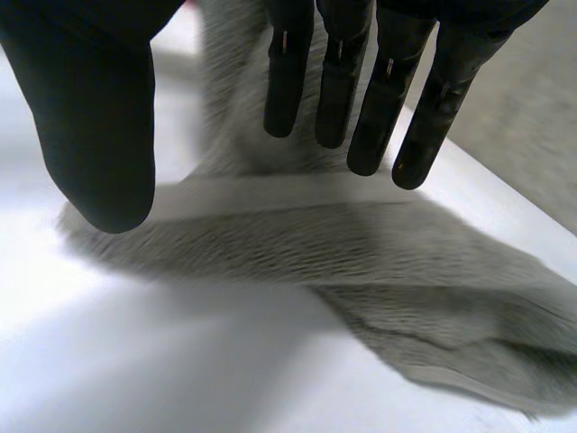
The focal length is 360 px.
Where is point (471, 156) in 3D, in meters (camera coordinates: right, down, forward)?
(0.365, -0.112, 0.694)

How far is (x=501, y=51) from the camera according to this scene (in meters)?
0.637

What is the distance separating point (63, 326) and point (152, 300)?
4.0 cm

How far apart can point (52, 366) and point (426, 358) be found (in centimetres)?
19.8

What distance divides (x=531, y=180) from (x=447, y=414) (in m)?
0.595

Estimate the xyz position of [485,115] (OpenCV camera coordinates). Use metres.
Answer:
(0.382, -0.186, 0.673)

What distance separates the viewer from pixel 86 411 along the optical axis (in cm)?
13.8

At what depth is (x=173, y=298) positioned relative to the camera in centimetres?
18.5

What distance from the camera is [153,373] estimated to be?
15.5 centimetres

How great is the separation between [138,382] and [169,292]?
0.047m

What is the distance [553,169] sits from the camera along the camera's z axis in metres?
0.613

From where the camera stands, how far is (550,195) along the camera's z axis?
24.48 inches

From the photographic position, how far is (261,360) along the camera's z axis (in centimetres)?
17.6

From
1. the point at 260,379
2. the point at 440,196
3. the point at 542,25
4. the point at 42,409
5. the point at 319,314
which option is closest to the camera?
the point at 42,409

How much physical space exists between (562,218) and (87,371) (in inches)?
28.99

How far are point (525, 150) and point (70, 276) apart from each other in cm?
72.6

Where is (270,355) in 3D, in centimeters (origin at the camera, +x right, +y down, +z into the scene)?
(-0.7, 7.2, 18.0)

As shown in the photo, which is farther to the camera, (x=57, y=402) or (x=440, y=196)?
(x=440, y=196)

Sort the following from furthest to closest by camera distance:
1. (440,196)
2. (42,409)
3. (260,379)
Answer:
(440,196), (260,379), (42,409)

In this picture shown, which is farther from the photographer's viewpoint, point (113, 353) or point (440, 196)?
point (440, 196)

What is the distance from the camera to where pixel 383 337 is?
0.215 meters

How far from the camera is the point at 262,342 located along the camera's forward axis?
0.183 metres

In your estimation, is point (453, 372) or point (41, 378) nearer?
point (41, 378)
